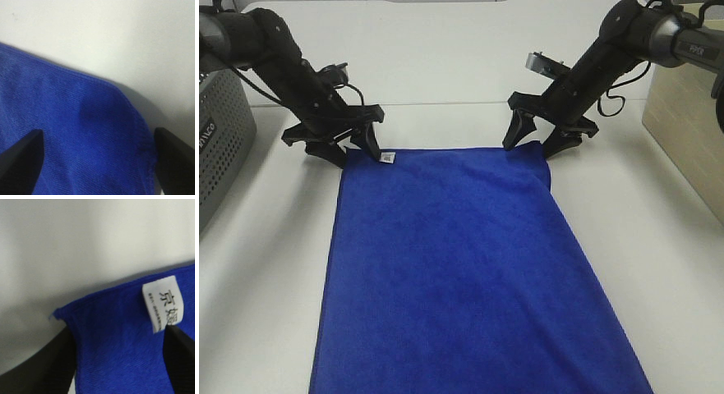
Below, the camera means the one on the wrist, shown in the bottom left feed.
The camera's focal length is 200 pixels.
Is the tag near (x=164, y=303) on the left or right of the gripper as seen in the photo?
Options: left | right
right
